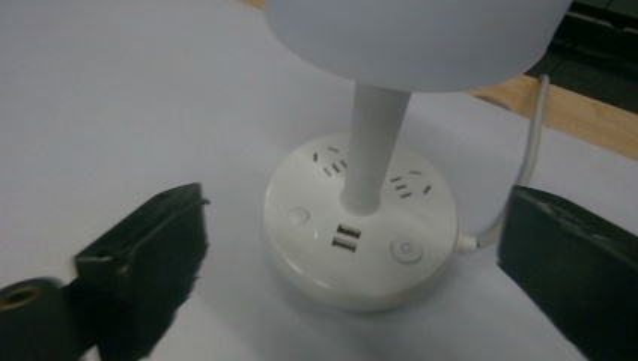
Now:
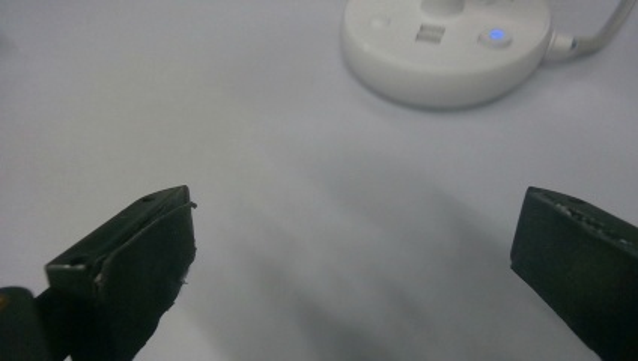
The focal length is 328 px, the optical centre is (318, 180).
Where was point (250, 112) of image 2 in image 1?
hidden
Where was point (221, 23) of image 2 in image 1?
[142, 171]
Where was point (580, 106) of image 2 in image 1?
[485, 300]
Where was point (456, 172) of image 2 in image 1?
out of view
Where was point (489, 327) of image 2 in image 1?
out of view
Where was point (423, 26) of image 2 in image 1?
[341, 226]
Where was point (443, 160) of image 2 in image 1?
out of view
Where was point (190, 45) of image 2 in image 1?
[103, 202]
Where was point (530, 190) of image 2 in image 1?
on the gripper
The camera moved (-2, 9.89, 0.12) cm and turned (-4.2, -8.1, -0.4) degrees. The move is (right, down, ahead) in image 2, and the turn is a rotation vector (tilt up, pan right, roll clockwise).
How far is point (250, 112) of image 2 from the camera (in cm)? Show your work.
In image 1: hidden, so can't triangulate
Depth ≈ 20.2 cm
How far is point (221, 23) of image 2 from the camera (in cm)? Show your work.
In image 1: (142, 171)
Lens distortion: small
Corrected for the turn = (142, 171) rotated by (4.2, 8.1, 0.4) degrees = (197, 147)
Disparity in y = 147 − 23 = 124 px
Pixels from centre = 147 − 180 = -33 px
Depth = (focal length × move down − pixels from centre × move ahead) / disparity = (328 × 9.89 − (-33) × 0.12) / 124 = (3243.92 − (-3.96)) / 124 = 3247.88 / 124 = 26.2 cm
